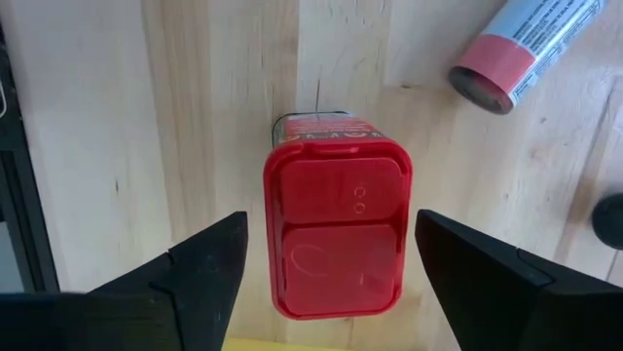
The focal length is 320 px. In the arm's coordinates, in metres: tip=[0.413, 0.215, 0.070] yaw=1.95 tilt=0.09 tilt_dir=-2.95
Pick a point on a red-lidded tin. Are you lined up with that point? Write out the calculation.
Red-lidded tin: pixel (335, 234)
Where the gripper would land: (340, 226)
Error right in the picture ≈ -0.001 m
Error up in the picture ≈ 0.002 m
Picture right, in the arm's axes = (cos(yaw), sin(yaw)) = (cos(1.95), sin(1.95)) = (-0.370, 0.929)
Picture up, in the arm's axes = (-sin(yaw), cos(yaw)) = (-0.929, -0.370)
Move = error right · picture right + error up · picture up = -0.001 · (-0.370, 0.929) + 0.002 · (-0.929, -0.370) = (-0.001, -0.002) m
New position = tip + move = (0.413, 0.215) + (-0.001, -0.002) = (0.412, 0.213) m
Distance to move = √((-0.001)² + (-0.002)²) = 0.002 m
Lined up (within 0.02 m)? 0.002 < 0.02, so yes
